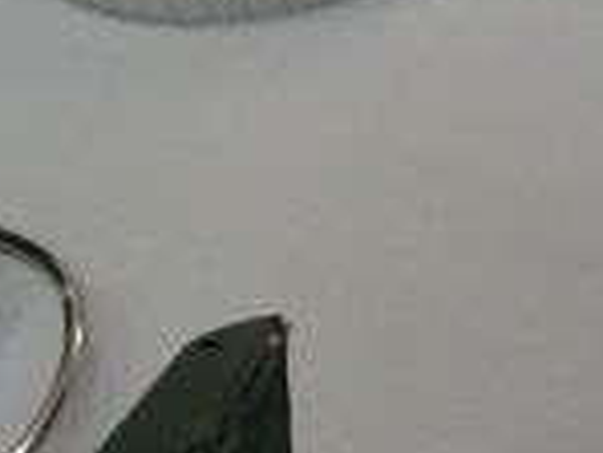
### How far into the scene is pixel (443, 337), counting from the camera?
Close to 16.4 centimeters.

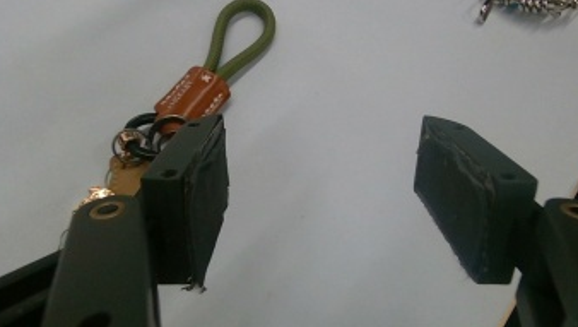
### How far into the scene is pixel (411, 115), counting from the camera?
Close to 21.5 centimeters.

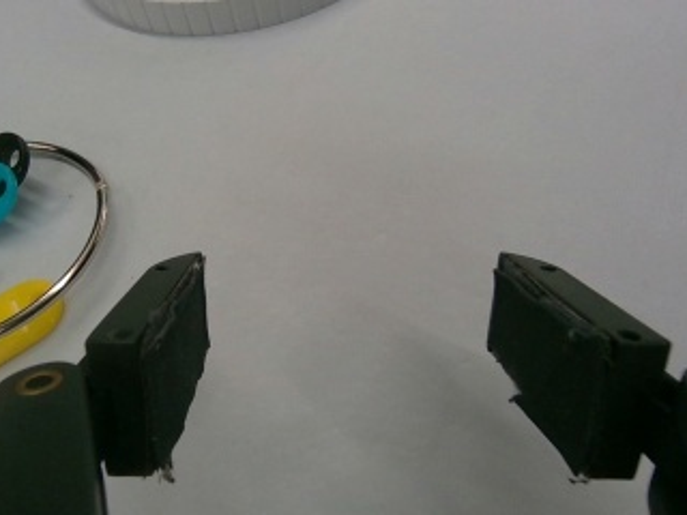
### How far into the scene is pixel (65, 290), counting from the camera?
Close to 13.3 centimeters.

